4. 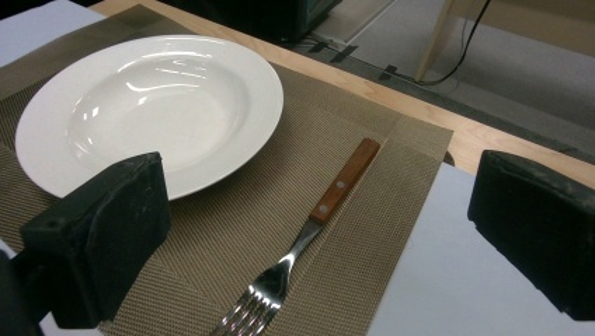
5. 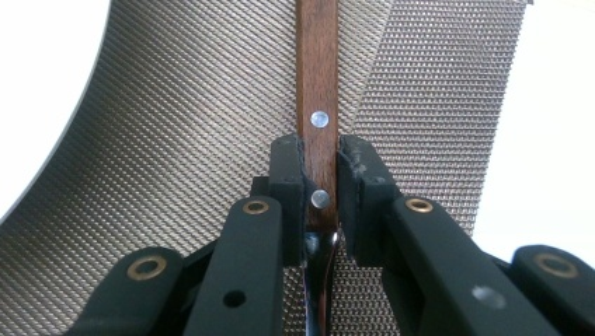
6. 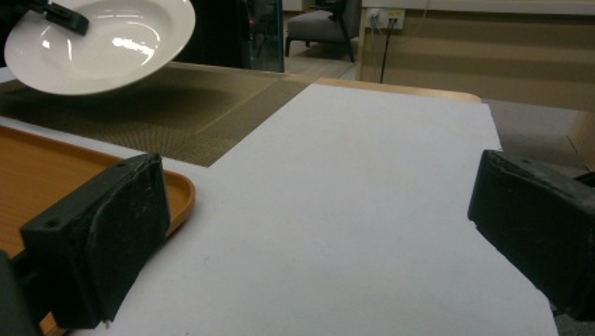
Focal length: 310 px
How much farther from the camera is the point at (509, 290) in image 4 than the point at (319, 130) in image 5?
111 mm.
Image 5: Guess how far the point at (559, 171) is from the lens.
115 mm.
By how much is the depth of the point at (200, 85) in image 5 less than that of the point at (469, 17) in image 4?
1043 mm.
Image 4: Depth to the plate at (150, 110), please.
293 mm.
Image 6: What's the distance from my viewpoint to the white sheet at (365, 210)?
213 mm.
